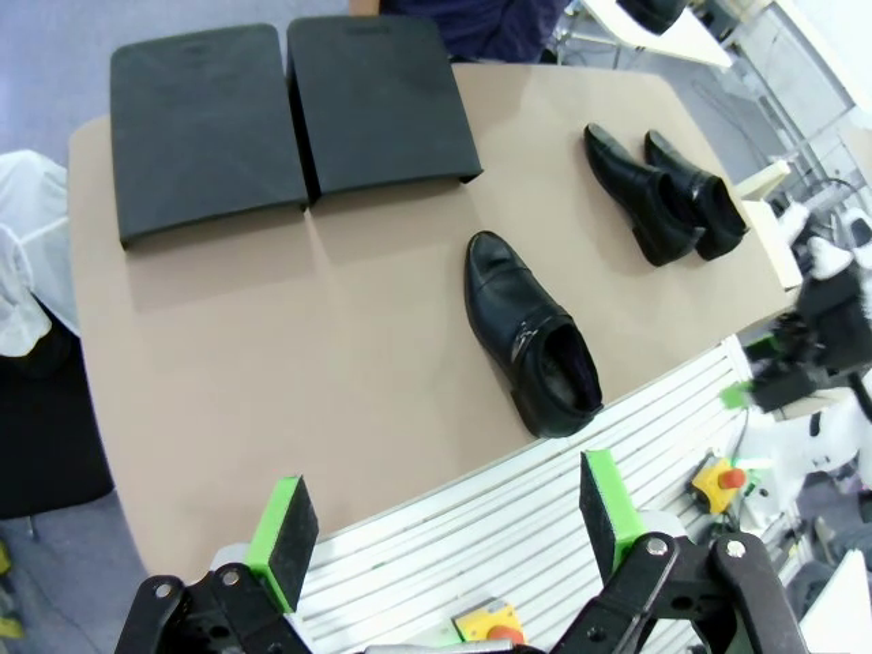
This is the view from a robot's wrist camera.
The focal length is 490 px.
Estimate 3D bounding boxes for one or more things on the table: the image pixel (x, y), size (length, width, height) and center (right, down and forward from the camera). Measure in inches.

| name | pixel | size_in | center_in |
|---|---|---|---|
| black leather shoe | [548, 364] | [10.3, 3.3, 3.6] | [3.9, 0.0, 22.4] |

